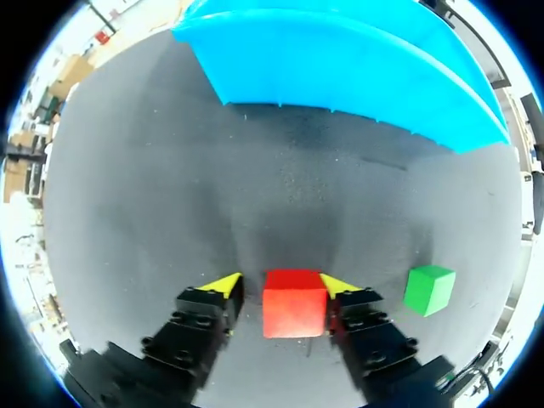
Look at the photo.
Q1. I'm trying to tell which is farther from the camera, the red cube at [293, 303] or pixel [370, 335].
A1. red cube at [293, 303]

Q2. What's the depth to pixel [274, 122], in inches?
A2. 4

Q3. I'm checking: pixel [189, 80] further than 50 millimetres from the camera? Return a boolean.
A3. True

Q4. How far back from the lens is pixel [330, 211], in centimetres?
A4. 10

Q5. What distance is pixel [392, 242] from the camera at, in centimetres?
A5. 10

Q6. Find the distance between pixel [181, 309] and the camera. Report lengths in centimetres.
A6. 6

